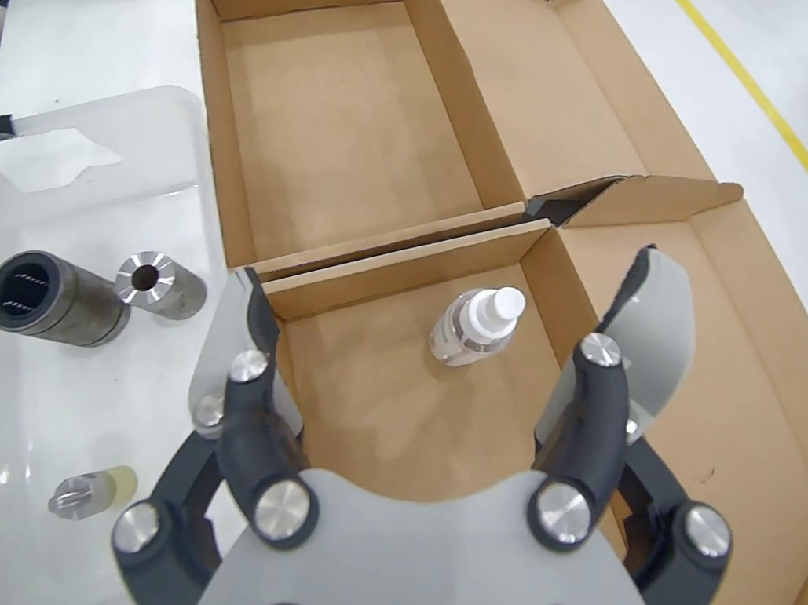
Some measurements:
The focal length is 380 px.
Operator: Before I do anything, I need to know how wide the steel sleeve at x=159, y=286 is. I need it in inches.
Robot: 1.5 in
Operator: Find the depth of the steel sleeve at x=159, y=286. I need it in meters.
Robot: 0.243 m
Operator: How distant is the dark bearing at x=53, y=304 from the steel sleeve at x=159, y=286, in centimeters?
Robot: 5.5 cm
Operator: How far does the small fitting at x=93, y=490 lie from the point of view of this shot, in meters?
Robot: 0.203 m
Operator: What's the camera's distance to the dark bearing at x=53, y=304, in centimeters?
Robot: 21.2 cm
